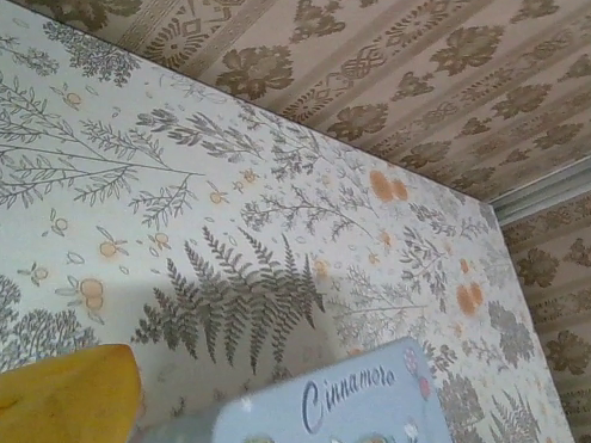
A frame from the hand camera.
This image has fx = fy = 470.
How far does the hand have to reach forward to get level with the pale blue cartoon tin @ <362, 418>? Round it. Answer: 10 centimetres
